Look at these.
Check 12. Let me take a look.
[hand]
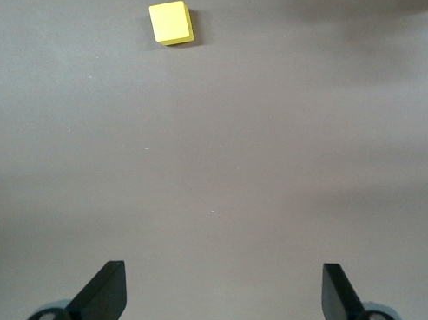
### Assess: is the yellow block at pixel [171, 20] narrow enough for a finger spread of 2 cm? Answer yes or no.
No

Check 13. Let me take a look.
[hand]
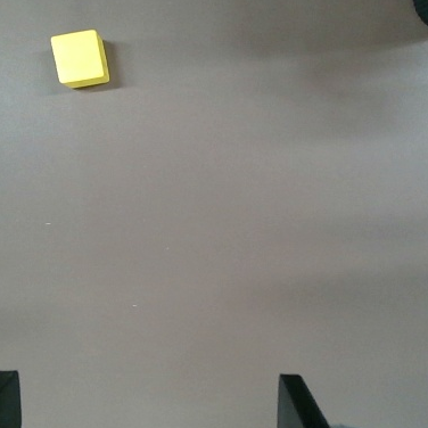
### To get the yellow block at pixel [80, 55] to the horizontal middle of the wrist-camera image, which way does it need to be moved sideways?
Right

